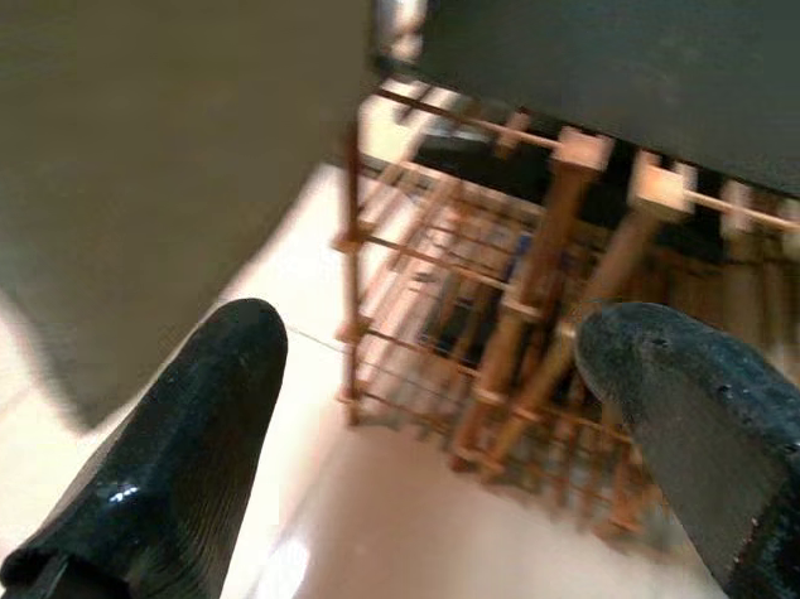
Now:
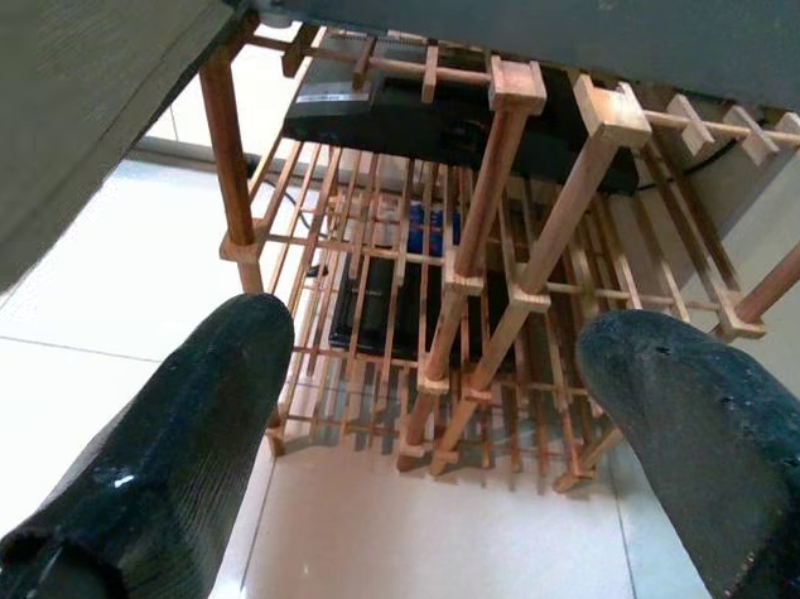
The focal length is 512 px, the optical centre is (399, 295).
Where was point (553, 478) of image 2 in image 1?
[594, 521]
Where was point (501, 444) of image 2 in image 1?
[553, 475]
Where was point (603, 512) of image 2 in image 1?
[639, 571]
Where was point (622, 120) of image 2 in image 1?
[661, 197]
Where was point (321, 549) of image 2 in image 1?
[365, 512]
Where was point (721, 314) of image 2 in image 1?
hidden
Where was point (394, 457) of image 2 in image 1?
[448, 455]
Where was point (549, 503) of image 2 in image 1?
[587, 545]
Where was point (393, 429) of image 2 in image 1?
[453, 431]
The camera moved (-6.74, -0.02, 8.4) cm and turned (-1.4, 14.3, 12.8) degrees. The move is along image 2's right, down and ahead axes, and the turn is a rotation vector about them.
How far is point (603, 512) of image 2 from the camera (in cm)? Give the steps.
Match in image 1: (639, 571)
Lens distortion: small
With the camera's turn undone = (639, 571) rotated by (1.4, -14.3, -12.8) degrees = (543, 491)
Parallax in x = 543 - 603 = -60 px
Pixels from centre = 543 - 399 = 144 px
Depth = (focal length * move right - pixels from centre * move ahead) / parallax = (512 * (-6.74) - 144 * 8.4) / (-60) = (-3450.88 - 1209.6) / (-60) = -4660.48 / (-60) = 77.7 cm
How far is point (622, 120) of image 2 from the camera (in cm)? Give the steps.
Match in image 1: (661, 197)
Lens distortion: small
With the camera's turn undone = (661, 197) rotated by (1.4, -14.3, -12.8) degrees = (491, 155)
Parallax in x = 491 - 622 = -131 px
Pixels from centre = 491 - 399 = 92 px
Depth = (focal length * move right - pixels from centre * move ahead) / parallax = (512 * (-6.74) - 92 * 8.4) / (-131) = (-3450.88 - 772.8) / (-131) = -4223.68 / (-131) = 32.2 cm
